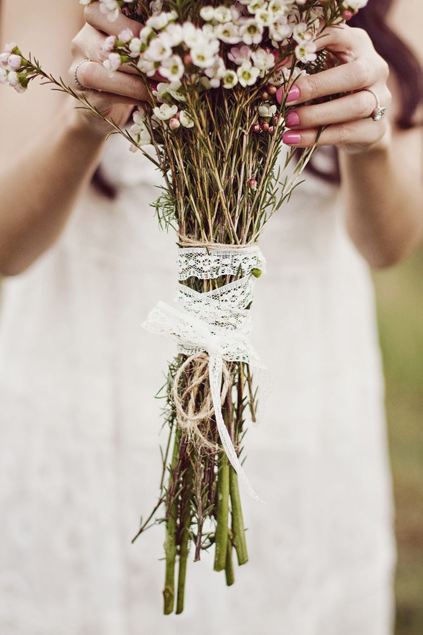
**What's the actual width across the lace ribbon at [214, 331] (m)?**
0.071 m

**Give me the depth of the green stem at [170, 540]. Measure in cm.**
57.5 cm

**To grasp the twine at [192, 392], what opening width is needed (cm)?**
3.5 cm

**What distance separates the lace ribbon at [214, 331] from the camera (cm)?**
53.1 cm

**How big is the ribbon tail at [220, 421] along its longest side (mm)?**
97 mm

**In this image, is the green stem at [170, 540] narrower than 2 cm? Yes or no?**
yes

